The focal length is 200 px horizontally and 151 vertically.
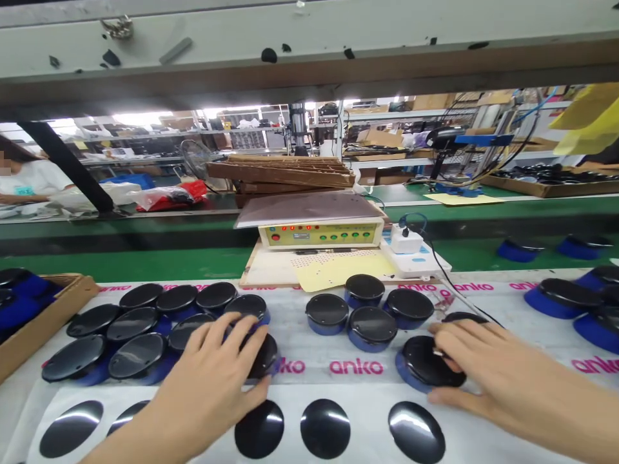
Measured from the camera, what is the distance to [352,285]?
320mm

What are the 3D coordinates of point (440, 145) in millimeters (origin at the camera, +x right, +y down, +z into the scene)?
(723, -635, 1128)

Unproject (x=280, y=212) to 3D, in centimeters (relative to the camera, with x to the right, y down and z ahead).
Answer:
(-6.7, -5.8, 46.1)

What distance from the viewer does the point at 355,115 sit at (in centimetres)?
160.4

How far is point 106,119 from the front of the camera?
3.68 m

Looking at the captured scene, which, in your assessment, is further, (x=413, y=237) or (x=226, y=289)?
(x=413, y=237)

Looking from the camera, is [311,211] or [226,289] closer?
[226,289]

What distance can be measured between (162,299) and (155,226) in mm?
709

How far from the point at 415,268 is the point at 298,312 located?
22.3 cm

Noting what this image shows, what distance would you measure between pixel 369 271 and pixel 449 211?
546mm

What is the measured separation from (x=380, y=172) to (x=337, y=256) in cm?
249.1

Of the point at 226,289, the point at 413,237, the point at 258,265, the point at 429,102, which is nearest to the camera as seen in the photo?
the point at 226,289

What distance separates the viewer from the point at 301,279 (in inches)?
14.82

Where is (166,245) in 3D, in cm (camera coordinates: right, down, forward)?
(-67.0, 8.3, 92.0)

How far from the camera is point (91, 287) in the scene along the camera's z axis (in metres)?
0.37

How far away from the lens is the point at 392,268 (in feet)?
1.30

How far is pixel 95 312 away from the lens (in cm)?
29.0

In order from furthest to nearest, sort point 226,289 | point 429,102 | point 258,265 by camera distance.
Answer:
1. point 429,102
2. point 258,265
3. point 226,289

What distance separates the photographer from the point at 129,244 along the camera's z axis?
0.89 meters

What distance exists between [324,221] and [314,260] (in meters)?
0.11

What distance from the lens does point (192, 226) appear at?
2.900 ft

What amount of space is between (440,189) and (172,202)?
1.14 metres
